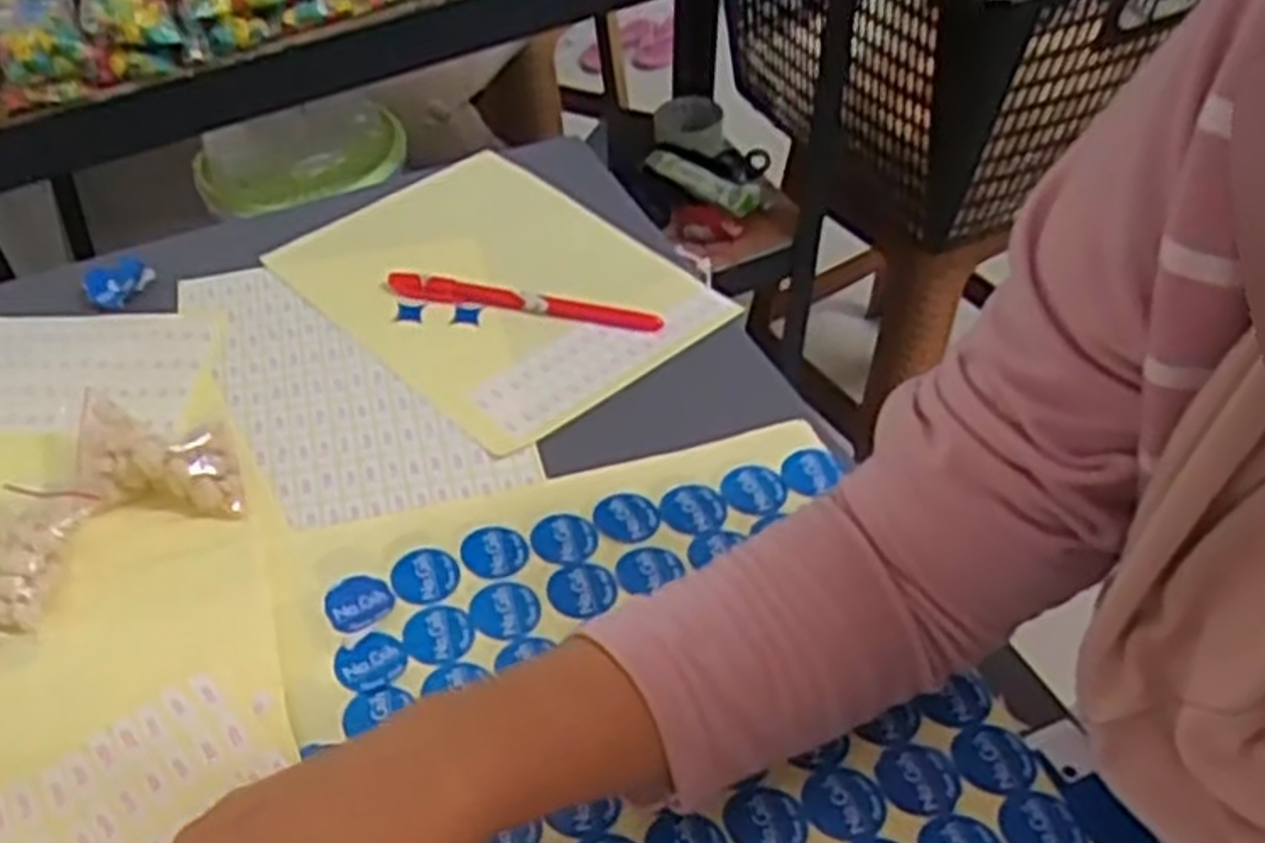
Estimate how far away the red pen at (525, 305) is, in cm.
54.3
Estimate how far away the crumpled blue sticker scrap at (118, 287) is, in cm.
57.0
